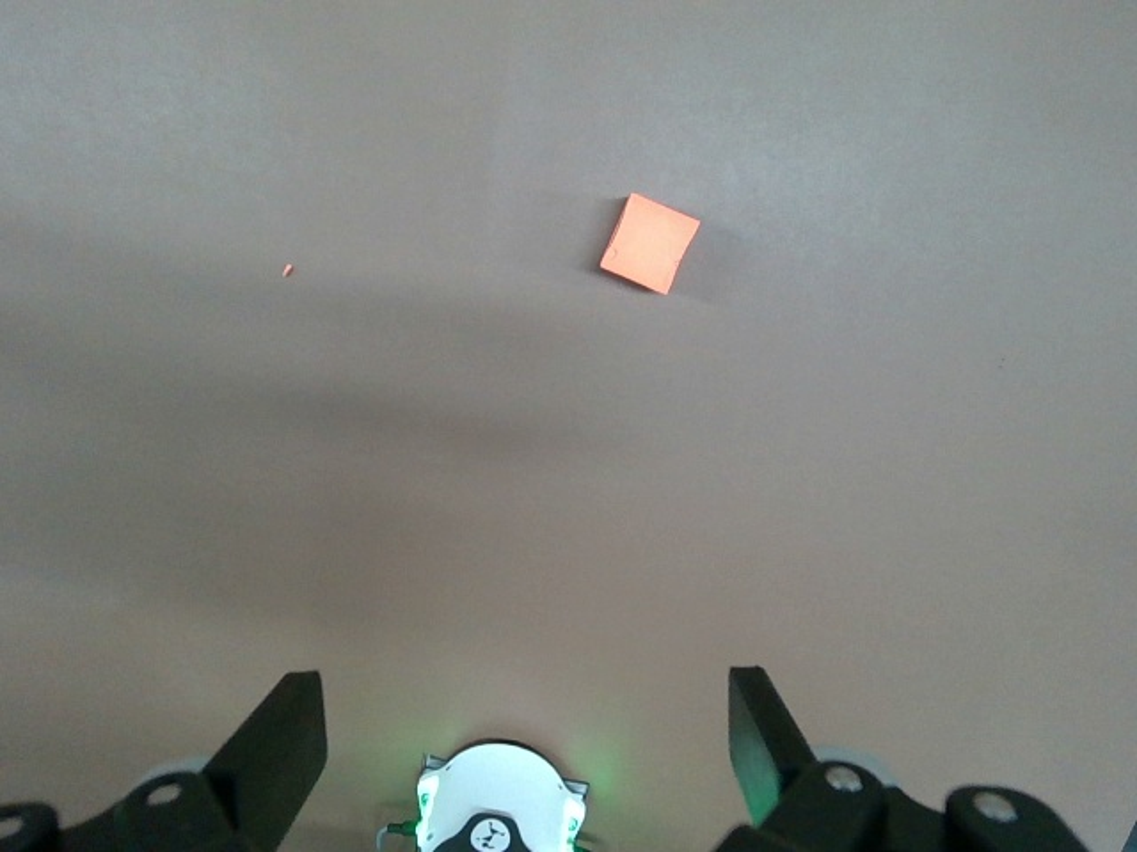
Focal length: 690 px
Q: Does the orange block stretch wider than 2 inches? Return a boolean.
A: true
Q: What's the range from the camera to the orange block? Measure in inches. A rough figure will do.
A: 22 inches
